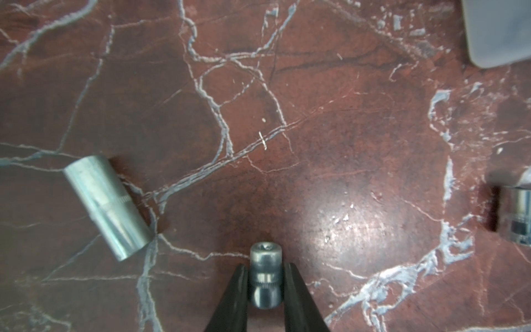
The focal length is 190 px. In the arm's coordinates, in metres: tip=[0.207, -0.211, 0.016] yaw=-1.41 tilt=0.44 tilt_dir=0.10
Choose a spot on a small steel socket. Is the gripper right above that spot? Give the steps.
Small steel socket: pixel (265, 276)
Where the gripper would land: (264, 270)
Error right in the picture ~ -0.001 m
Error up in the picture ~ 0.002 m
Picture right, in the arm's axes = (cos(yaw), sin(yaw)) = (cos(-1.41), sin(-1.41)) = (0.160, -0.987)
Picture up, in the arm's axes = (-sin(yaw), cos(yaw)) = (0.987, 0.160)
Move = error right * picture right + error up * picture up = -0.001 * (0.160, -0.987) + 0.002 * (0.987, 0.160) = (0.002, 0.001) m
Target = tip + move = (0.207, -0.211) + (0.002, 0.001) = (0.209, -0.210) m
Distance to move = sqrt(0.002**2 + 0.001**2) = 0.002 m
Lined up (within 0.02 m)? 0.002 < 0.02, so yes
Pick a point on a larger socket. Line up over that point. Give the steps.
Larger socket: pixel (107, 207)
Where the gripper would land: (264, 270)
Error right in the picture ~ -0.074 m
Error up in the picture ~ 0.032 m
Picture right, in the arm's axes = (cos(yaw), sin(yaw)) = (cos(-1.41), sin(-1.41)) = (0.160, -0.987)
Picture up, in the arm's axes = (-sin(yaw), cos(yaw)) = (0.987, 0.160)
Move = error right * picture right + error up * picture up = -0.074 * (0.160, -0.987) + 0.032 * (0.987, 0.160) = (0.020, 0.078) m
Target = tip + move = (0.207, -0.211) + (0.020, 0.078) = (0.227, -0.133) m
Distance to move = sqrt(0.020**2 + 0.078**2) = 0.081 m
Lined up before moving (within 0.02 m)? 0.081 >= 0.02, so no
